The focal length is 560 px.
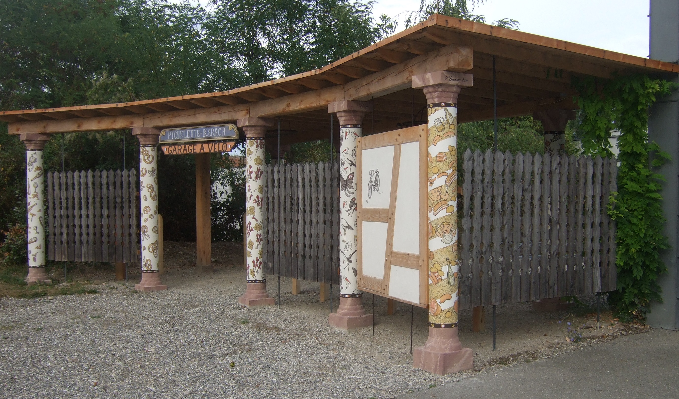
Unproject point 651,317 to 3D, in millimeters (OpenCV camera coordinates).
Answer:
(3816, 1450, 6902)

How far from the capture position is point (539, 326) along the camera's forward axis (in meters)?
7.30

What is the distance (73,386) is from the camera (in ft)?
17.2

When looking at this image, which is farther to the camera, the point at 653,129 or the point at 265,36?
the point at 265,36

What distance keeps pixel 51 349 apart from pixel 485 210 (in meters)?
5.15

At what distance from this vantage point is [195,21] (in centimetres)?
1827

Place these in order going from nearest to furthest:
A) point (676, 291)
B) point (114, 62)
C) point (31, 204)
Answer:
1. point (676, 291)
2. point (31, 204)
3. point (114, 62)

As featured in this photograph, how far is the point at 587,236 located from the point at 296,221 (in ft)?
13.0

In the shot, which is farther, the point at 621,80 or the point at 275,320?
the point at 275,320

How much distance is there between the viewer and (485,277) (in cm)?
588

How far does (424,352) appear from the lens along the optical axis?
550 centimetres

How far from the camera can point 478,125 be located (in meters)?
17.8

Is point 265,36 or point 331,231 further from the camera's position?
point 265,36

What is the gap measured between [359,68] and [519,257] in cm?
278

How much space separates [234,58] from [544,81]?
43.0 ft

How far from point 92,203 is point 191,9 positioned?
31.6ft

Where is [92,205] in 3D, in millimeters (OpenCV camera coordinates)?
(-4851, 111, 11055)

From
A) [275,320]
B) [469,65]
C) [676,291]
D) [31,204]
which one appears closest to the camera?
[469,65]

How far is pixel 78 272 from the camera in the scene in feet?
40.5

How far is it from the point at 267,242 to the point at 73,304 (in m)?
3.41

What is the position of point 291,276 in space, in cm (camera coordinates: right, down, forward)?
(-73, 116, 849)

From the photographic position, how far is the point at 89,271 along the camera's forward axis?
1248cm

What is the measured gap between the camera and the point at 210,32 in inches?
696
